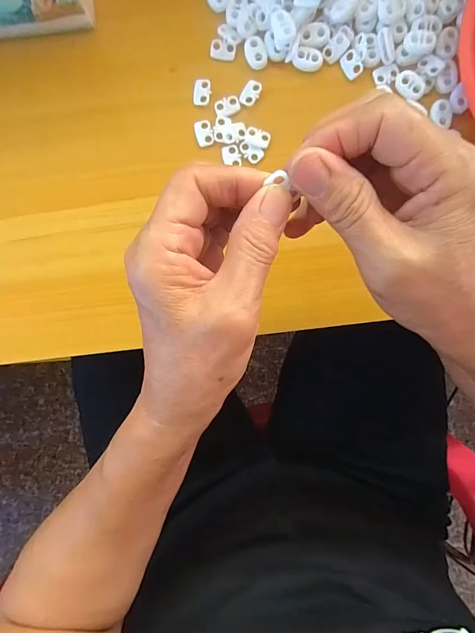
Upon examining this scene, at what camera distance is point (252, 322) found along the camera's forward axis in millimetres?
158

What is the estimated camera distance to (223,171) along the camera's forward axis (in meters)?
0.162

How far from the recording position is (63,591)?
8.63 inches

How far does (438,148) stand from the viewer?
0.461ft

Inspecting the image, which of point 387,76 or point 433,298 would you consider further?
point 387,76

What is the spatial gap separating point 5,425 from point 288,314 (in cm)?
82.3

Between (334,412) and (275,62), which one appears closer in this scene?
(275,62)

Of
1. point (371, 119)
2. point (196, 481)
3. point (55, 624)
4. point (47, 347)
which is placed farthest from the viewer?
point (196, 481)

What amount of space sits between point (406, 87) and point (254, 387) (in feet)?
2.137

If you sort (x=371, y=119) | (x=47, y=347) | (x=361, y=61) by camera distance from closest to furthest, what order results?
1. (x=371, y=119)
2. (x=361, y=61)
3. (x=47, y=347)

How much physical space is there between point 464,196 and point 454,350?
7.6 cm

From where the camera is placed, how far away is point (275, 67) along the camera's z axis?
0.877 ft

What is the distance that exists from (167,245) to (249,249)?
0.035 metres

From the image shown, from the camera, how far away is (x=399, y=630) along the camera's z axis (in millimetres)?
200

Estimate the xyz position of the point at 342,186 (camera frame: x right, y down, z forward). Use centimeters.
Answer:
(4.5, -5.6, 15.5)

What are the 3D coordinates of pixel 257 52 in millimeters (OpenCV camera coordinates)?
(15, -193, 262)

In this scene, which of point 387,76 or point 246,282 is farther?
point 387,76

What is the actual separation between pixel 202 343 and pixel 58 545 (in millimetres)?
179

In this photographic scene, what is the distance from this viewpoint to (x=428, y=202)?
149 millimetres

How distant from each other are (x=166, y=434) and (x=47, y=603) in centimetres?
14.4

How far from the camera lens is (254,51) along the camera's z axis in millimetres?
263

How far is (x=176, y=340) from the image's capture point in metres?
0.160

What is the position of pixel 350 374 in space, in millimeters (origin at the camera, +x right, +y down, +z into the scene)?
(128, 65, 405)
